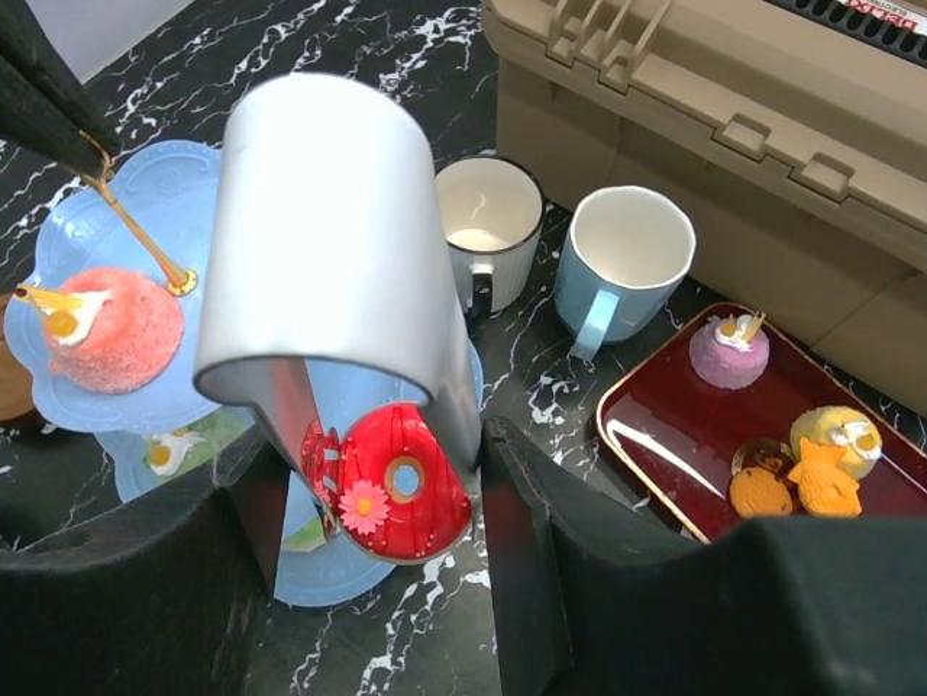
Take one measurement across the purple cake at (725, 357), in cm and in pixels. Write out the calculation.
True span ≈ 4.4 cm
Edge pixels: (713, 384), (738, 331)
Apparent span = sqrt((738 - 713)^2 + (384 - 331)^2) = 59 px
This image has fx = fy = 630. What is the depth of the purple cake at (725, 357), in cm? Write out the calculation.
Distance = focal length * true span / apparent span = 630 * 4.4 / 59 = 47.0 cm
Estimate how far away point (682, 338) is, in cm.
49.5
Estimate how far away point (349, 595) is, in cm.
41.5
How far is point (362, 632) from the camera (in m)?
0.420
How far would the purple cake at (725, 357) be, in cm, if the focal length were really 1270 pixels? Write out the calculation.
Distance = focal length * true span / apparent span = 1270 * 4.4 / 59 = 94.7 cm
